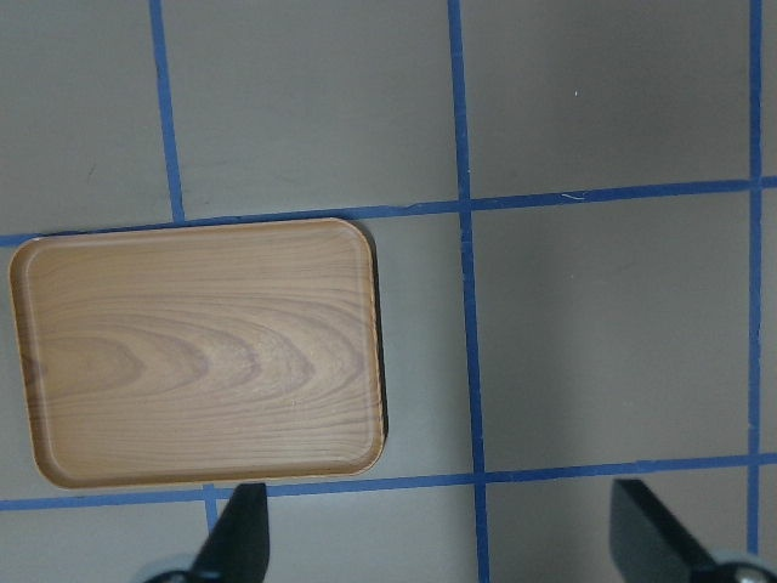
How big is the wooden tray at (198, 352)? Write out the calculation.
Actual span ~ 31.1 cm
Edge pixels: (22, 365), (376, 344)
Apparent span = sqrt((376 - 22)**2 + (365 - 344)**2) = 355 px
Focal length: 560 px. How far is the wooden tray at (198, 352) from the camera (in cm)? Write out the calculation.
Distance from the camera = focal length * actual span / apparent span = 560 * 31.1 / 355 = 49.1 cm
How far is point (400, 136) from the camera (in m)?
0.47
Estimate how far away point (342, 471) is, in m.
0.50
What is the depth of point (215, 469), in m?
0.51
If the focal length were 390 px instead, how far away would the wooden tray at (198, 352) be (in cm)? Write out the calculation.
Distance from the camera = focal length * actual span / apparent span = 390 * 31.1 / 355 = 34.2 cm
